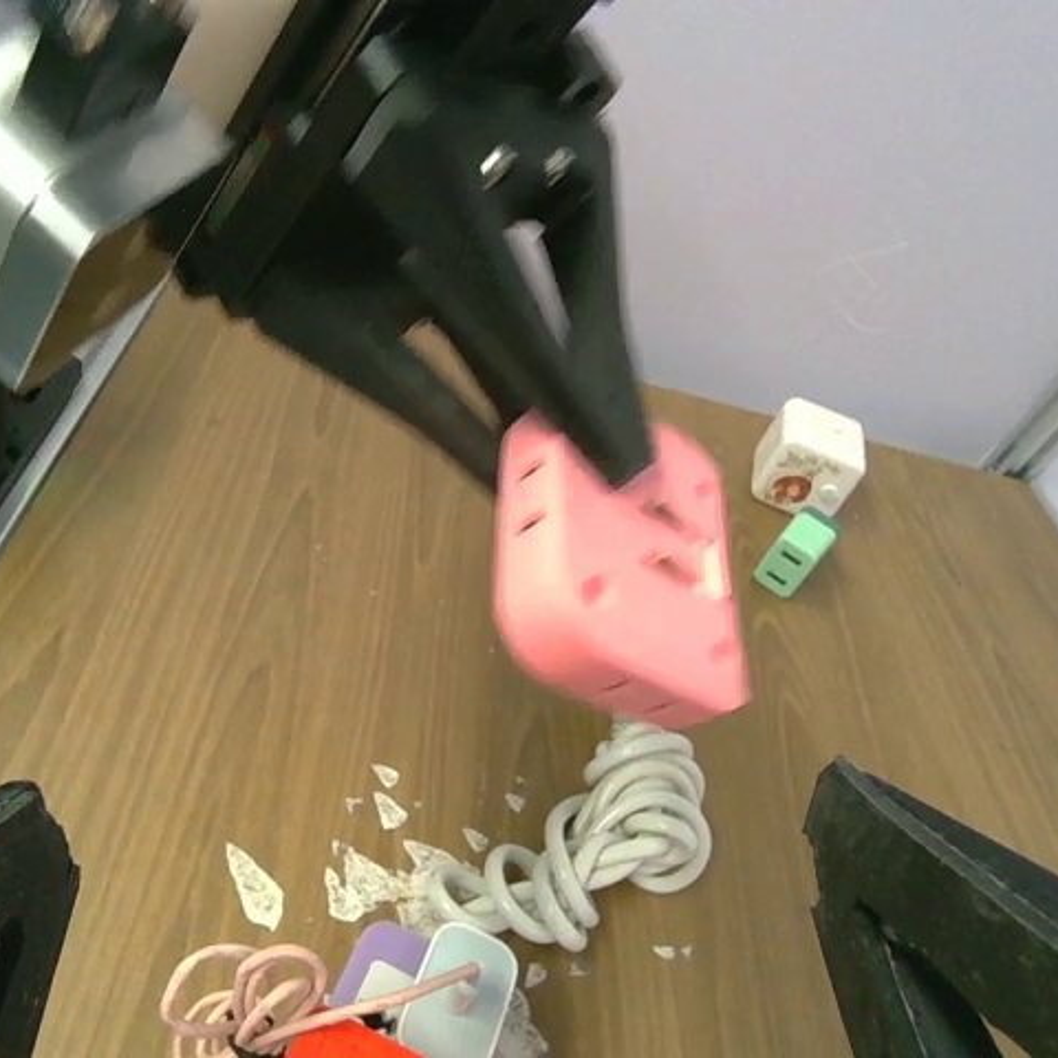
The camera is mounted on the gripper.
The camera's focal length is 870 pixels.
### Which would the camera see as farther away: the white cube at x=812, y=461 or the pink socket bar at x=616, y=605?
white cube

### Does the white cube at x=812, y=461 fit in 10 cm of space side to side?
yes

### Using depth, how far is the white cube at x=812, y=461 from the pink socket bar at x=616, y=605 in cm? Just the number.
45.7

